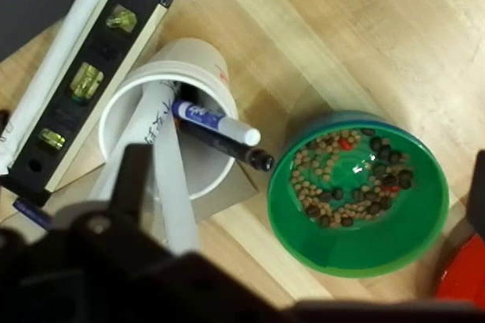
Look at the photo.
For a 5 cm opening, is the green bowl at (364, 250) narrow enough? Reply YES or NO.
NO

